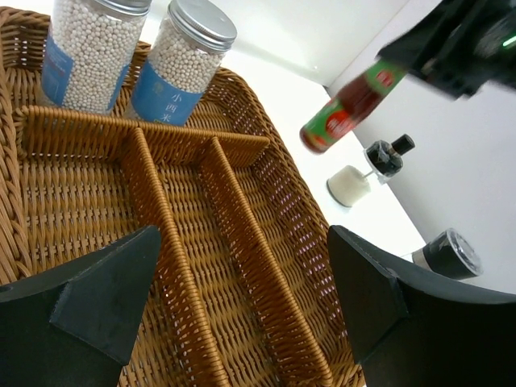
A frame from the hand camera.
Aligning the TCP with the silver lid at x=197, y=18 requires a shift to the left.
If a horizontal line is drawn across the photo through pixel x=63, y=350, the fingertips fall above it.
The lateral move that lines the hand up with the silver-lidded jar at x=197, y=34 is 1.5 in to the left.
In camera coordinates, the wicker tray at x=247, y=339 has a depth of 11.0 in.
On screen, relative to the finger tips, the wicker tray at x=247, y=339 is lower.
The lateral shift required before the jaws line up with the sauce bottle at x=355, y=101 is 5.1 in to the right.
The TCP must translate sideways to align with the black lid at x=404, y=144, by 9.0 in to the right.
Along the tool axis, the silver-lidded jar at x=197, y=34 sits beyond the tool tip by 6.7 in.
